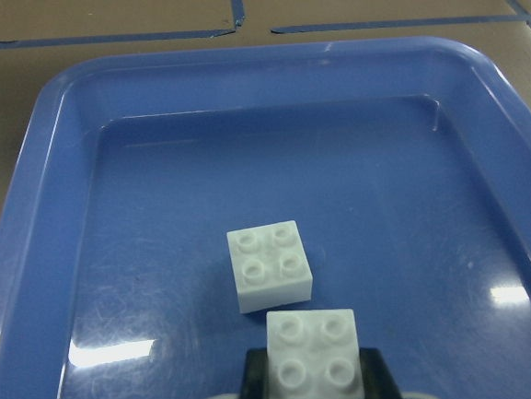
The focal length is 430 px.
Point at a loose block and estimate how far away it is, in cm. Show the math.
Pixel: (269, 264)
Edge pixels: (263, 226), (278, 305)
Apparent size = √((278 - 263)² + (305 - 226)²) = 80 px
Actual size ≈ 3.5 cm
Depth = focal length × actual size / apparent size = 430 × 3.5 / 80 = 18.8 cm
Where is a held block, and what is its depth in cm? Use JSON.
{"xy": [314, 358], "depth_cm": 14.5}
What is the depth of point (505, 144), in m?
0.231
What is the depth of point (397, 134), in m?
0.263
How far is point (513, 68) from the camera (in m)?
0.311
